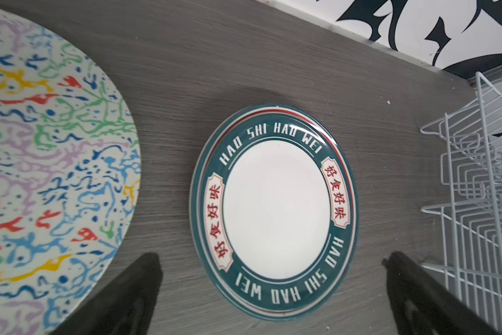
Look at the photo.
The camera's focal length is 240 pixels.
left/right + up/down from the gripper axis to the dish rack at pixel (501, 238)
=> 11.0 inches right / 5.8 inches down
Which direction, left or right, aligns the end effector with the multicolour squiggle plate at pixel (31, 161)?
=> left
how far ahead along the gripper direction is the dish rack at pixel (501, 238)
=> about 5.4 inches
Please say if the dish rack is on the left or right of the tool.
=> right
